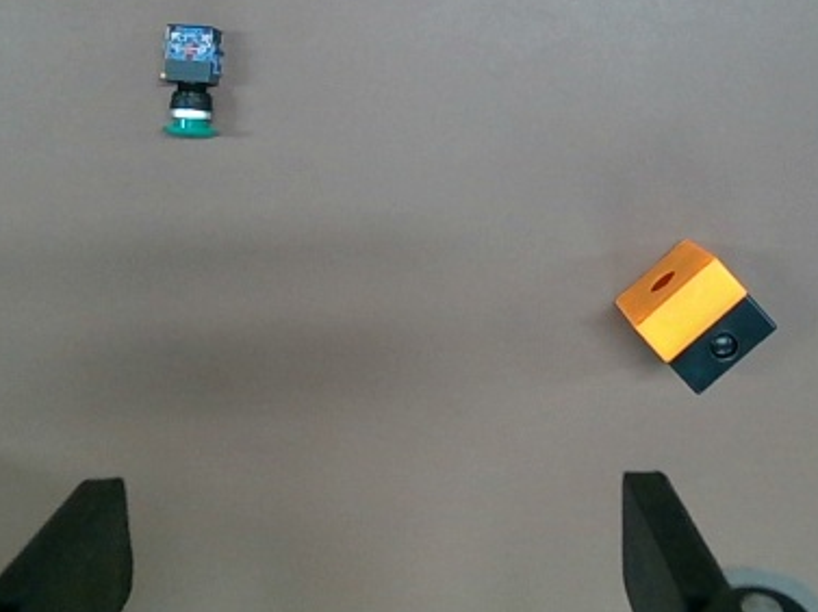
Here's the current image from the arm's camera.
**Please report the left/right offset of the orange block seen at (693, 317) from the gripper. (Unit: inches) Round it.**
7 inches right, more or less.

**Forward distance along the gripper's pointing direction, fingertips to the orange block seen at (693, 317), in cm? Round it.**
Approx. 39 centimetres.

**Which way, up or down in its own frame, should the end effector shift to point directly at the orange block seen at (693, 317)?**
Move the gripper down.

